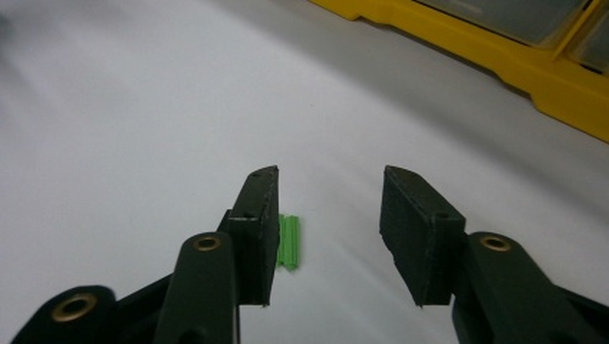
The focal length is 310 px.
camera-to-pixel (102, 119) distance - 20.4 cm
camera-to-pixel (338, 197) distance - 16.4 cm
camera-to-pixel (299, 138) distance - 18.5 cm
